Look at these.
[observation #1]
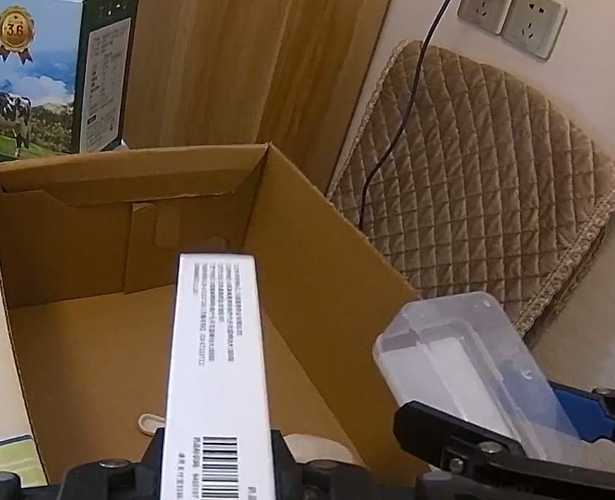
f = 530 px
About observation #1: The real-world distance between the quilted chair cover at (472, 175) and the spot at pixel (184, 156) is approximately 47.6 cm.
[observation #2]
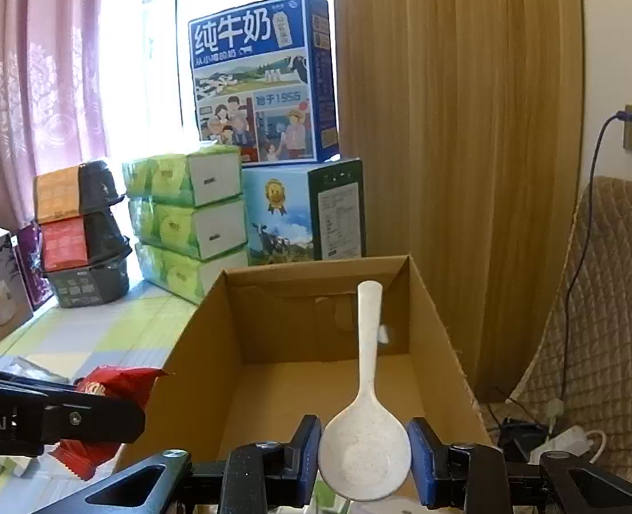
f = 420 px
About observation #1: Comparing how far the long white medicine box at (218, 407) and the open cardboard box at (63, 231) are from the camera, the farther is the open cardboard box.
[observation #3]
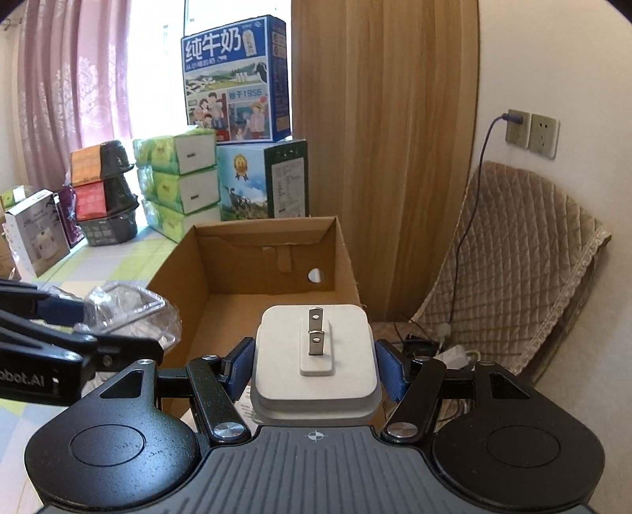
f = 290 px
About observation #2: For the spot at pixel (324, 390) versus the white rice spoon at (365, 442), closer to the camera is the white rice spoon at (365, 442).
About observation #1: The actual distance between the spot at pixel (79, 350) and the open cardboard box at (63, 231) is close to 8.8 cm.
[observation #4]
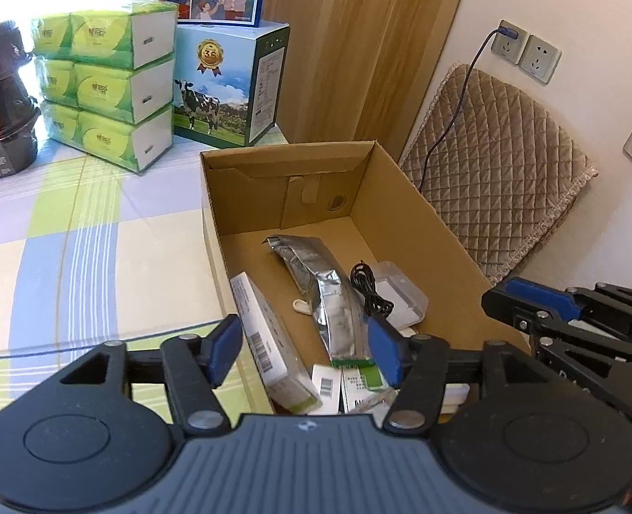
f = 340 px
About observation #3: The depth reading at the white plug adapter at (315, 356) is 11.7 cm.
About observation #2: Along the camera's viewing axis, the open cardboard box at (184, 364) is 34.2 cm out.
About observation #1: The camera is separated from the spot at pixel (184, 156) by 36.2 cm.
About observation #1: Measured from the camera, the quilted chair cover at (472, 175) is 71.3 cm away.
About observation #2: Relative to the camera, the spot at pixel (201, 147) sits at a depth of 60.6 cm.
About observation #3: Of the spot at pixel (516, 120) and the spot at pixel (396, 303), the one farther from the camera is the spot at pixel (396, 303).
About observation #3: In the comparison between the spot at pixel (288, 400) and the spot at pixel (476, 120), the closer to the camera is the spot at pixel (288, 400).
